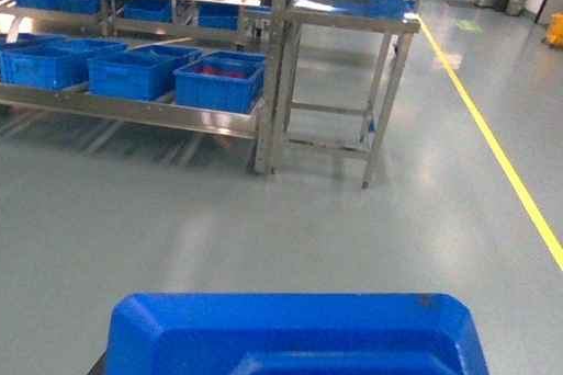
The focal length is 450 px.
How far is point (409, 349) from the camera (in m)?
0.062
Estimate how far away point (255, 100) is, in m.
2.166
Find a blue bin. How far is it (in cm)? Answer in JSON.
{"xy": [188, 360], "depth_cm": 6.5}
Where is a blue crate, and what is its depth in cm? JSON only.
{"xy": [198, 89], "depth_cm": 200.3}
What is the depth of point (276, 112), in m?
2.134
